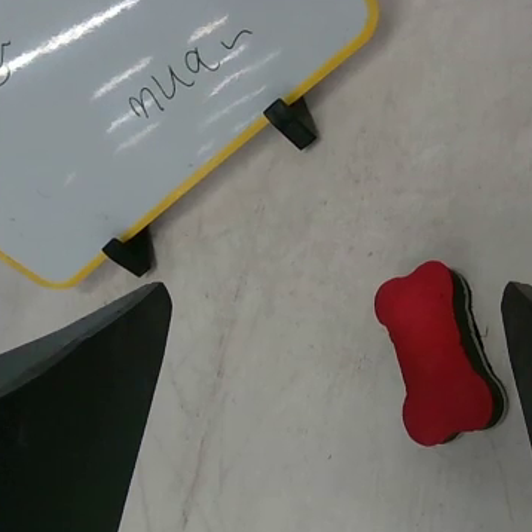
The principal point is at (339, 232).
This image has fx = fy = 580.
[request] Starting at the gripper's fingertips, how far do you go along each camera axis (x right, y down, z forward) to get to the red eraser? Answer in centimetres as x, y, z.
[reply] (3.6, 1.3, 9.0)
